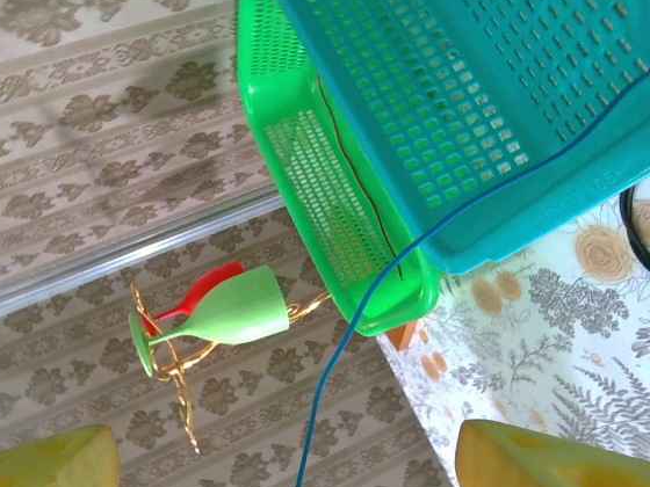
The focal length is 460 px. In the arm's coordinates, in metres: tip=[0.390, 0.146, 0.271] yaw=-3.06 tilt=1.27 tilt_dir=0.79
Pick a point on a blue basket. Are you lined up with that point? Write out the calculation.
Blue basket: at (460, 88)
Spot straight below the gripper: right of the image
Offset right in the image ≈ -0.185 m
Offset up in the image ≈ -0.136 m
Image right, in the arm's axes = (cos(yaw), sin(yaw)) = (cos(-3.06), sin(-3.06)) = (-0.997, -0.082)
Image up, in the arm's axes = (-sin(yaw), cos(yaw)) = (0.082, -0.997)
Move = offset right * image right + offset up * image up = -0.185 * (-0.997, -0.082) + (-0.136) * (0.082, -0.997) = (0.173, 0.151) m
Goal = tip + move = (0.390, 0.146) + (0.173, 0.151) = (0.563, 0.297) m
Length of the move = sqrt(0.173^2 + 0.151^2) = 0.230 m
Lined up (within 0.02 m)? 0.230 >= 0.02, so no
